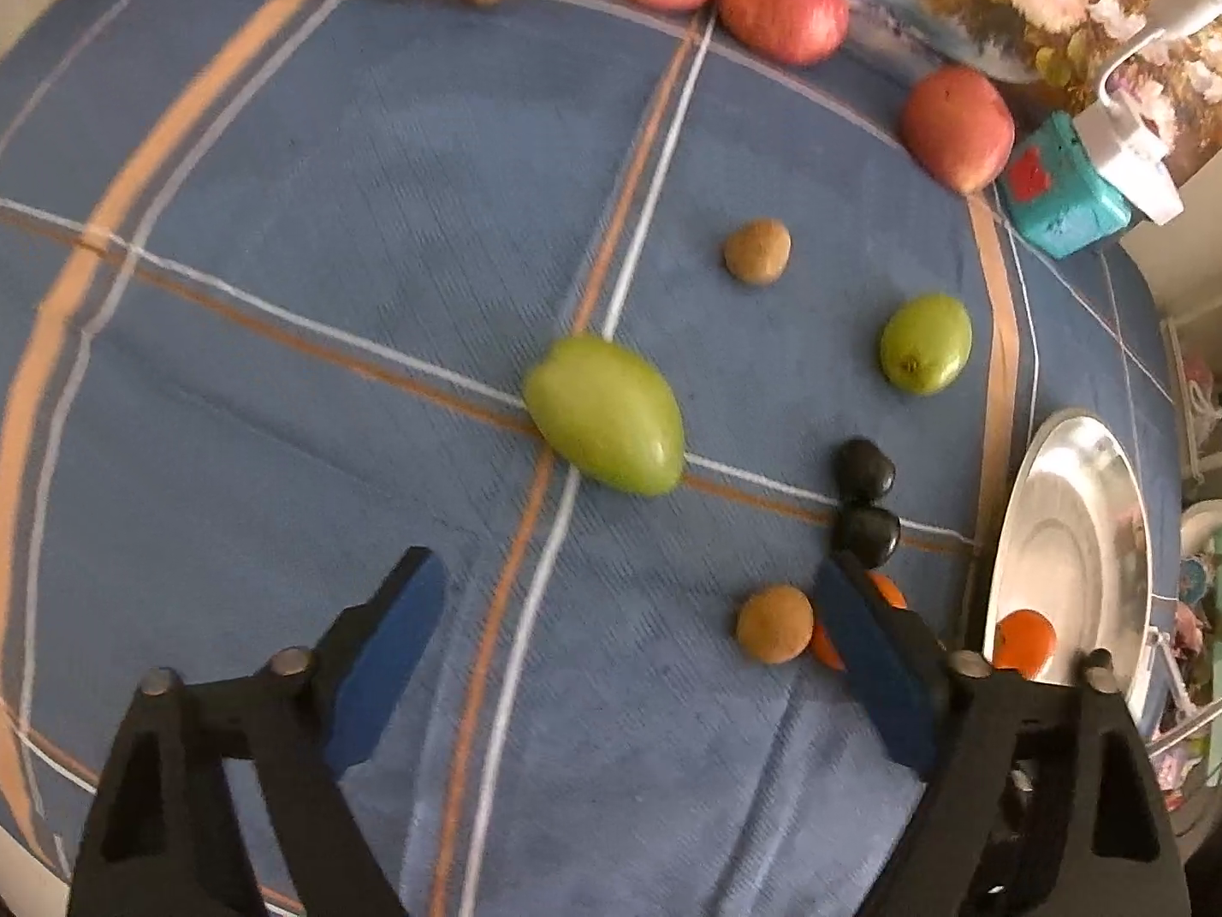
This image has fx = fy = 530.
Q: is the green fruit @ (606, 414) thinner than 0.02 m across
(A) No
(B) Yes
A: (A)
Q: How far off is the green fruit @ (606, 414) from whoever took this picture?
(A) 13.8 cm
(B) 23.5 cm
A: (A)
